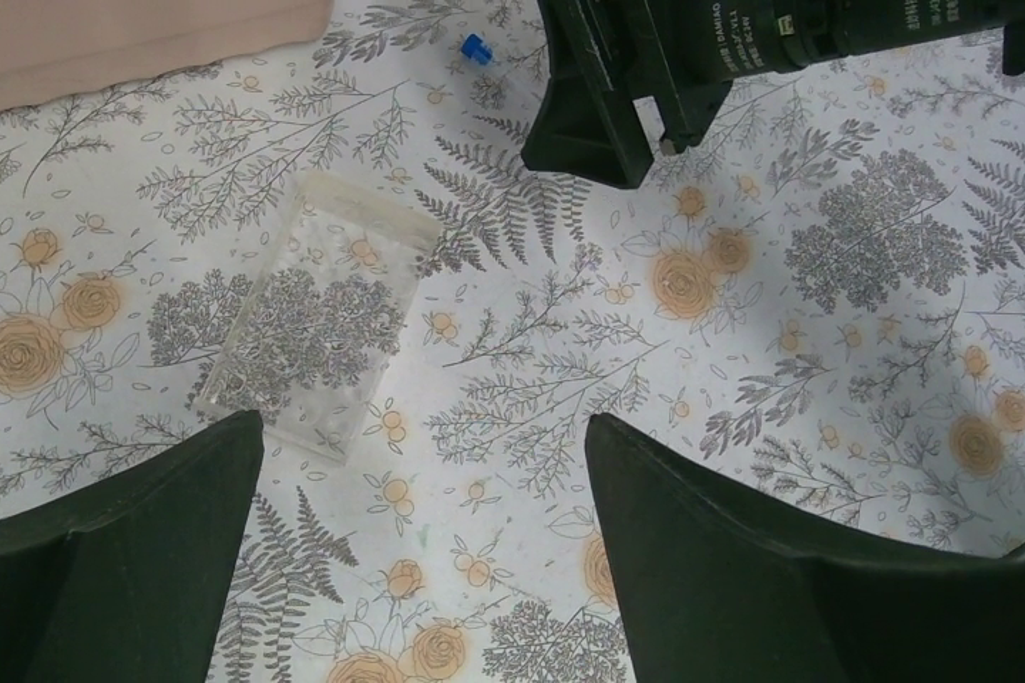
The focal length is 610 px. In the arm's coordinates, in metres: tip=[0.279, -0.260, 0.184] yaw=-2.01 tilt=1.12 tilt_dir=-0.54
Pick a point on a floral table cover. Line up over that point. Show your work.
Floral table cover: pixel (776, 305)
Where the gripper would land: (366, 462)
Error right in the picture ≈ 0.255 m
Error up in the picture ≈ 0.099 m
Picture right, in the arm's axes = (cos(yaw), sin(yaw)) = (cos(-2.01), sin(-2.01)) = (-0.425, -0.905)
Picture up, in the arm's axes = (-sin(yaw), cos(yaw)) = (0.905, -0.425)
Move = error right × picture right + error up × picture up = 0.255 × (-0.425, -0.905) + 0.099 × (0.905, -0.425) = (-0.019, -0.273) m
New position = tip + move = (0.279, -0.260) + (-0.019, -0.273) = (0.260, -0.533) m
Distance to move = √((-0.019)² + (-0.273)²) = 0.274 m
Lined up before the move (within 0.02 m)? 0.274 ≥ 0.02, so no
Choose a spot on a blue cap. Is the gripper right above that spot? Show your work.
Blue cap: pixel (474, 49)
Where the gripper would land: (366, 462)
Error right in the picture ≈ 0.059 m
Error up in the picture ≈ 0.249 m
Picture right, in the arm's axes = (cos(yaw), sin(yaw)) = (cos(-2.01), sin(-2.01)) = (-0.425, -0.905)
Picture up, in the arm's axes = (-sin(yaw), cos(yaw)) = (0.905, -0.425)
Move = error right × picture right + error up × picture up = 0.059 × (-0.425, -0.905) + 0.249 × (0.905, -0.425) = (0.200, -0.159) m
New position = tip + move = (0.279, -0.260) + (0.200, -0.159) = (0.479, -0.419) m
Distance to move = √(0.200² + (-0.159)²) = 0.256 m
Lined up (within 0.02 m)? 0.256 ≥ 0.02, so no
